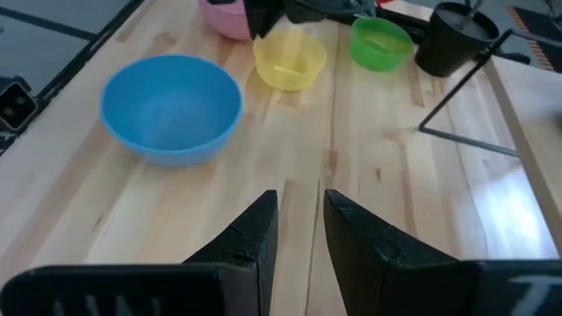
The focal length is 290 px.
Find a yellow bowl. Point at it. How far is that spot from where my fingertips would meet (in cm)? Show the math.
Where the fingertips would meet: pixel (307, 209), depth ≈ 10.9 cm
Yellow bowl: pixel (290, 53), depth ≈ 52.0 cm
Forward = object depth - fingertip depth = 52.0 - 10.9 = 41.1 cm
Right of the fingertips ≈ 0.8 cm
Down from the fingertips ≈ -21.3 cm
Distance = sqrt(forward^2 + right^2 + down^2) = sqrt(41.1^2 + 0.8^2 + (-21.3)^2) = 46.3 cm
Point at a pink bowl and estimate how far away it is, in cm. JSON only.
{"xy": [225, 16], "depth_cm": 44.4}
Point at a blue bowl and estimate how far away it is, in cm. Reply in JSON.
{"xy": [170, 110], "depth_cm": 38.0}
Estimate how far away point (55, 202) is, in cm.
30.1
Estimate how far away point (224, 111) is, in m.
0.367
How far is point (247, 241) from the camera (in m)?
0.067
